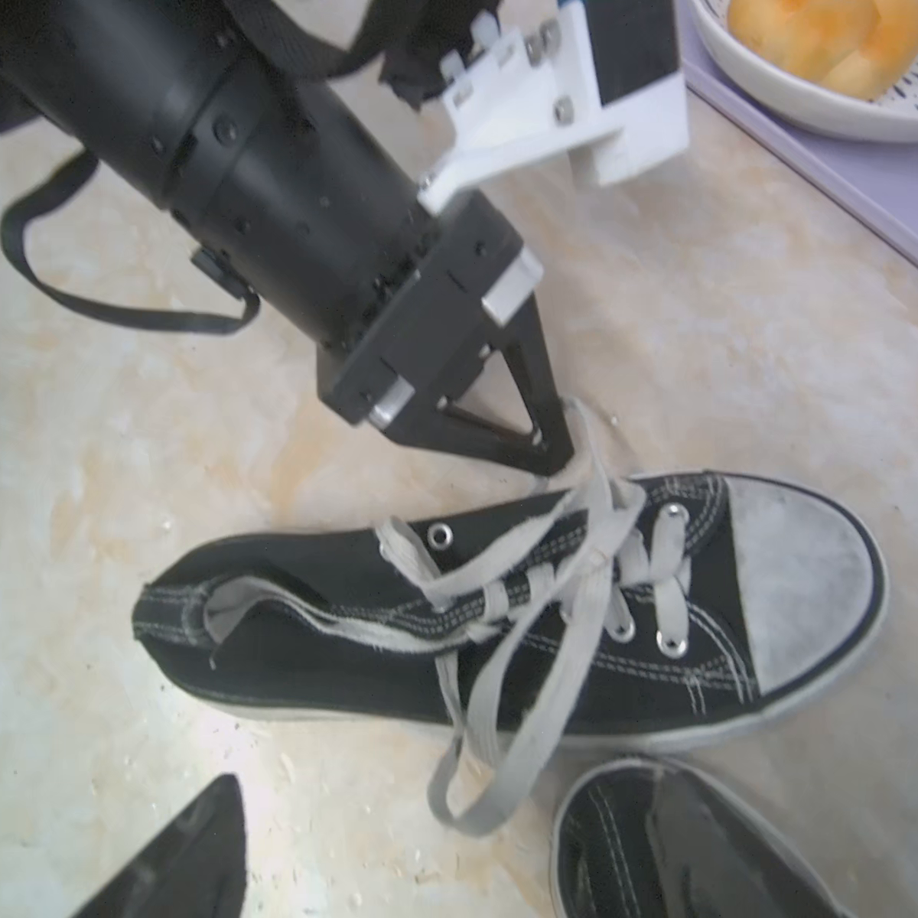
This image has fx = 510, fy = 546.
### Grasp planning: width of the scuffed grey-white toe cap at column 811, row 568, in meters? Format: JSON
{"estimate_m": 0.050}

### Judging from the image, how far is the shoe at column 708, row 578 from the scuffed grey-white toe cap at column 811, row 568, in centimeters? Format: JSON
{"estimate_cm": 3.5}

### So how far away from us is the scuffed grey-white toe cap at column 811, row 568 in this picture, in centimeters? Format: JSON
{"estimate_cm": 17.7}

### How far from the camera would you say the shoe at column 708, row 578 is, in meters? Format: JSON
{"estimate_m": 0.178}

